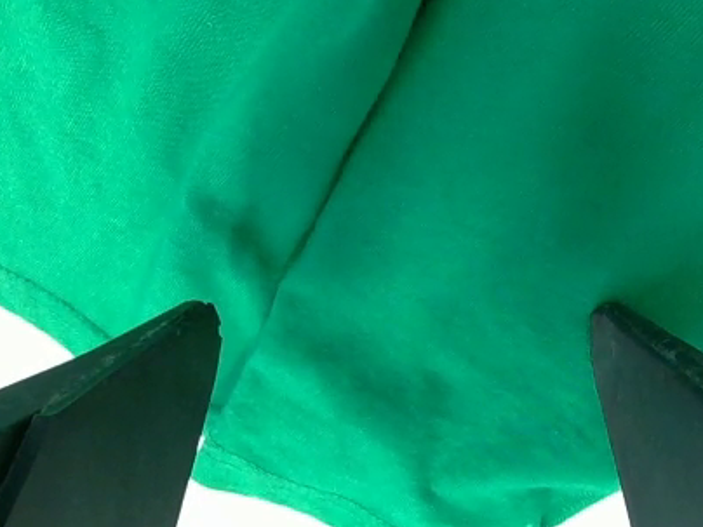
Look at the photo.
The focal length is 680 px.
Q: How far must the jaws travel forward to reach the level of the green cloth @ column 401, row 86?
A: About 0.7 inches
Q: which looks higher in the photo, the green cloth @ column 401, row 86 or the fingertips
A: The green cloth @ column 401, row 86
